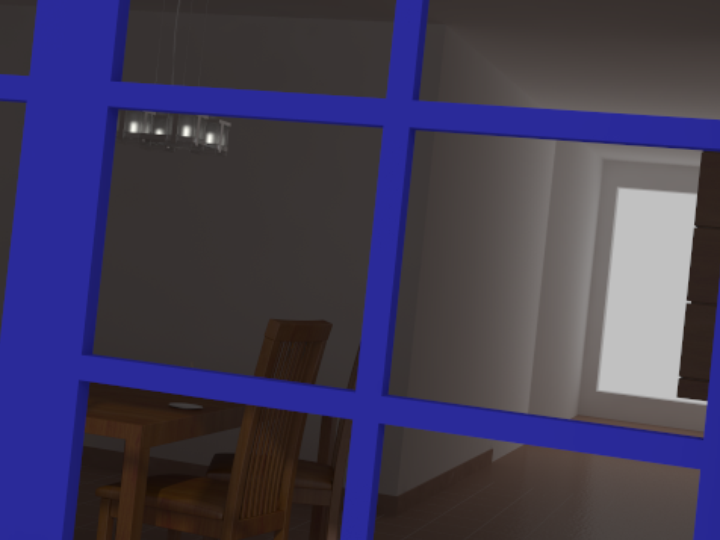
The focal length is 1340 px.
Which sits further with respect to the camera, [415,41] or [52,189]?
[52,189]

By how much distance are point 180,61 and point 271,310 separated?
4.75ft

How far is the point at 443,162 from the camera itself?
7034 mm

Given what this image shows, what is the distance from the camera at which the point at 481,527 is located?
6747 millimetres

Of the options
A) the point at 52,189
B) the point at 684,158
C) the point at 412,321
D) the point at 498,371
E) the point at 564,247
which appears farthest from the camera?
the point at 684,158

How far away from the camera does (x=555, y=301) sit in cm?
1113

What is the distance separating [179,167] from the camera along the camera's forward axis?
283 inches

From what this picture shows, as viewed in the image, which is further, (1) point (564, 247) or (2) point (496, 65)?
(1) point (564, 247)

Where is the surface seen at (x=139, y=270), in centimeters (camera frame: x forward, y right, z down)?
(725, -119, 0)

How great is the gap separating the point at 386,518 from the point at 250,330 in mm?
1208

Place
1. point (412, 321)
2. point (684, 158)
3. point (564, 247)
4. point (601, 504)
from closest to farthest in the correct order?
point (412, 321)
point (601, 504)
point (564, 247)
point (684, 158)

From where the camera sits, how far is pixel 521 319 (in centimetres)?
967

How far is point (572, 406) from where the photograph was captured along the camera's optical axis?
41.8 ft

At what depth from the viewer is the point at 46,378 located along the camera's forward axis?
1646 millimetres

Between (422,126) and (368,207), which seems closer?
(422,126)

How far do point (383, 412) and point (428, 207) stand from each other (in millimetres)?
5340

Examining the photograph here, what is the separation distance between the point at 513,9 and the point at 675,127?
4.94 metres

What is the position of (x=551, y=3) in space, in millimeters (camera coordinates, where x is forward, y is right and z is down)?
(6026, 858, -1196)

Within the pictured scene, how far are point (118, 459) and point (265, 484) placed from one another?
3.33 m

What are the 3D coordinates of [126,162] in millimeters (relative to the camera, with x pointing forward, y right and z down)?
(7292, -1278, -587)

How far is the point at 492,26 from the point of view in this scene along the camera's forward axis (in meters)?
6.72

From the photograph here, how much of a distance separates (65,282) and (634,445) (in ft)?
2.32

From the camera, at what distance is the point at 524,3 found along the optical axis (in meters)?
6.09
